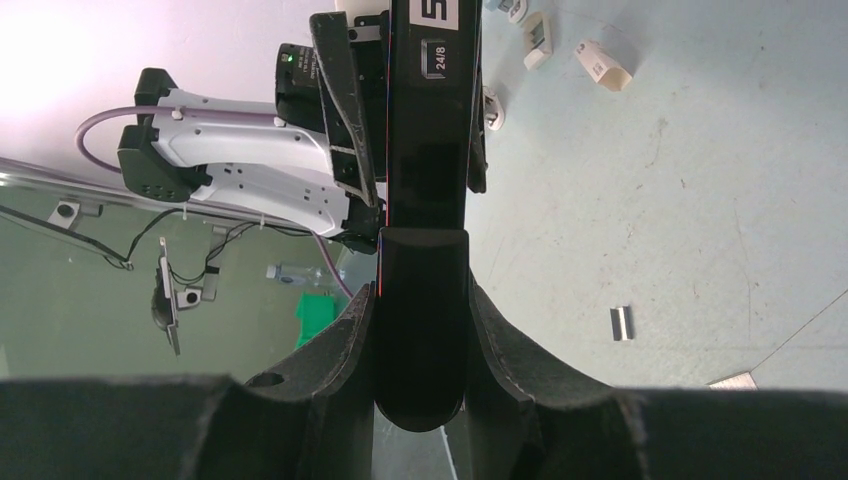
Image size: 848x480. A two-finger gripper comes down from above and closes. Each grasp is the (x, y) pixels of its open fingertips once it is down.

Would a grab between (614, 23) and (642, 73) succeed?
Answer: No

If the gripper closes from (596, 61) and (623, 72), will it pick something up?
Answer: No

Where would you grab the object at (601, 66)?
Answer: [[593, 86], [626, 46]]

